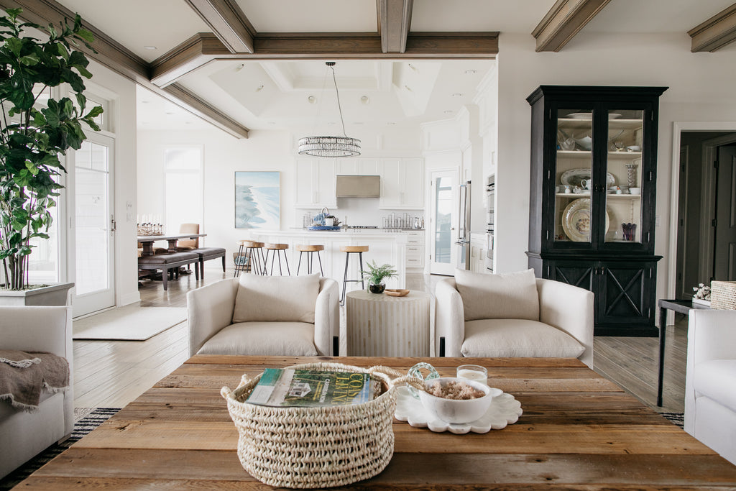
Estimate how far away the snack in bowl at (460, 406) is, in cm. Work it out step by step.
Edges: (419, 397), (492, 397)
Real span ≈ 19.5 cm
Span in pixels = 492 − 419 = 73 px
Focal length ≈ 420 px
Distance = focal length × real span ÷ span in pixels = 420 × 19.5 ÷ 73 = 112.2 cm
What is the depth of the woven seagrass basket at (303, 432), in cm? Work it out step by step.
Edges: (220, 393), (396, 393)
Real span ≈ 35.9 cm
Span in pixels = 396 − 220 = 176 px
Distance = focal length × real span ÷ span in pixels = 420 × 35.9 ÷ 176 = 85.7 cm
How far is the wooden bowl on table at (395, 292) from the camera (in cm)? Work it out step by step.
Edges: (384, 292), (409, 292)
Real span ≈ 17.4 cm
Span in pixels = 409 − 384 = 25 px
Distance = focal length × real span ÷ span in pixels = 420 × 17.4 ÷ 25 = 292.3 cm
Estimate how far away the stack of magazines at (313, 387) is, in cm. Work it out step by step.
Edges: (254, 387), (380, 387)
Real span ≈ 28.9 cm
Span in pixels = 380 − 254 = 126 px
Distance = focal length × real span ÷ span in pixels = 420 × 28.9 ÷ 126 = 96.3 cm
